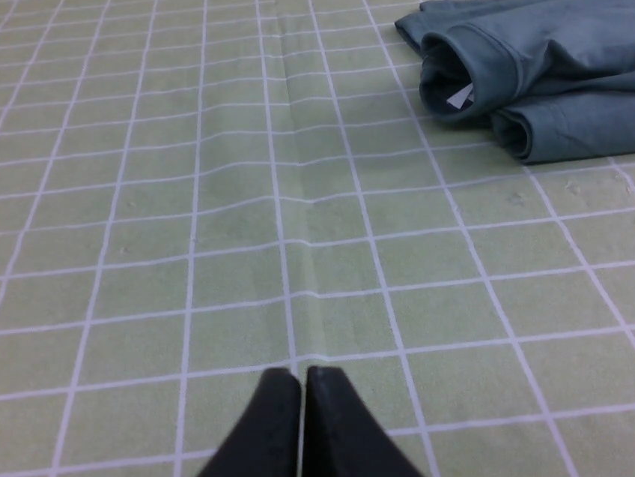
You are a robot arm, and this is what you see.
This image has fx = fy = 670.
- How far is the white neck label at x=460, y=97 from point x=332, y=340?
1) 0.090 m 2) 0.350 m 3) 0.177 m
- 3
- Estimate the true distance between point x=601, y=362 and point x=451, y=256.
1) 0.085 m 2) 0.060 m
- 1
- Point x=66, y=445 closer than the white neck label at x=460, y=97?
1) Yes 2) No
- 1
